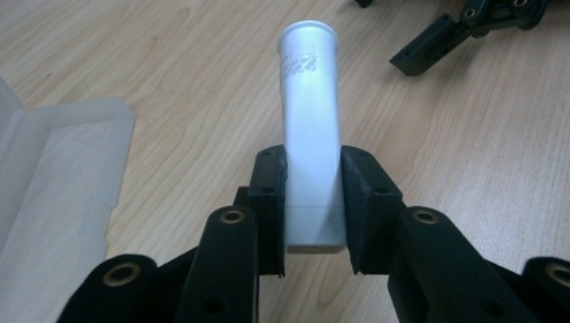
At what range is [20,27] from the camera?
29.0 cm

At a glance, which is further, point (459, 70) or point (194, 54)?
point (194, 54)

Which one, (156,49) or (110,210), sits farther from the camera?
(156,49)

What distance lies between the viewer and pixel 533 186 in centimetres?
15.5

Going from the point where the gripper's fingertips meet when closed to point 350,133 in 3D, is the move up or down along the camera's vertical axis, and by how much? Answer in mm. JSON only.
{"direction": "up", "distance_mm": 25}

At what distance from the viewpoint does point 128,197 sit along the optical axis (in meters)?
0.182

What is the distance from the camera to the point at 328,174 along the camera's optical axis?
0.319ft

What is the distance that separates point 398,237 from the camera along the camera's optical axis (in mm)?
73

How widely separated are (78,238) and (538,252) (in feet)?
0.813

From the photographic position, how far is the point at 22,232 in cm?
18.0

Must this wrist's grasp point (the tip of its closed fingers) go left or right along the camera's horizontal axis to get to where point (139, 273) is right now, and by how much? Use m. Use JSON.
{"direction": "left", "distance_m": 0.039}

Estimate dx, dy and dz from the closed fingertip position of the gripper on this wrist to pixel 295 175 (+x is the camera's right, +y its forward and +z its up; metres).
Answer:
(-0.006, -0.016, 0.003)

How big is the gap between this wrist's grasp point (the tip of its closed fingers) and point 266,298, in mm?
70

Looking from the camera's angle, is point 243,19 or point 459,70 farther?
point 243,19

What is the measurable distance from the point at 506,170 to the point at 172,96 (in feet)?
0.727

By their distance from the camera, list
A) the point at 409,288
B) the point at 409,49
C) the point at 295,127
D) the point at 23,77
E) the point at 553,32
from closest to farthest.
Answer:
1. the point at 409,288
2. the point at 295,127
3. the point at 409,49
4. the point at 553,32
5. the point at 23,77

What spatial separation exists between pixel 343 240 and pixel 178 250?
0.108 m

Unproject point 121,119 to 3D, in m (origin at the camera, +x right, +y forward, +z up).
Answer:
(-0.120, 0.213, 0.031)

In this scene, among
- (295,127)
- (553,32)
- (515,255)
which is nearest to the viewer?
(295,127)

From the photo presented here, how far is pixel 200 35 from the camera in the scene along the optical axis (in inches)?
9.77

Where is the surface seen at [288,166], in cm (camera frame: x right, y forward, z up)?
(0.1, 9.9, -0.1)

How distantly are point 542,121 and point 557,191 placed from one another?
45mm

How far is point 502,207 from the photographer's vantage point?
15.1 cm

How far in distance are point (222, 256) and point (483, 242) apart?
141 mm

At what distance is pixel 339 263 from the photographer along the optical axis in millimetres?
148

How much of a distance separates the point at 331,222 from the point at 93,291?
0.208ft

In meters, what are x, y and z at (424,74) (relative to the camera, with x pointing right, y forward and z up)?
(0.095, 0.199, 0.060)
